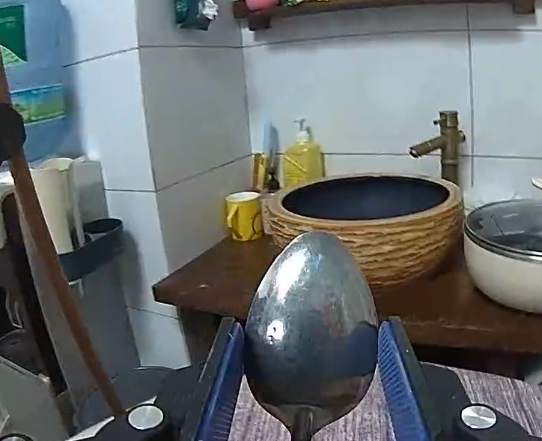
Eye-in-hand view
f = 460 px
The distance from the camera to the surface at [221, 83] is 1127 millimeters.
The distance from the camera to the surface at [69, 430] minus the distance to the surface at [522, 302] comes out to 293 millimeters.
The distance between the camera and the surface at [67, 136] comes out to 971 millimeters.
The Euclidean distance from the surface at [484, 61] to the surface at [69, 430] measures 1286 millimeters.
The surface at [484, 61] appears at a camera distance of 929 millimeters.
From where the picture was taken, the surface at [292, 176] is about 1152 millimeters away.
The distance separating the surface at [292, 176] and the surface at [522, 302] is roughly 663 millimeters.
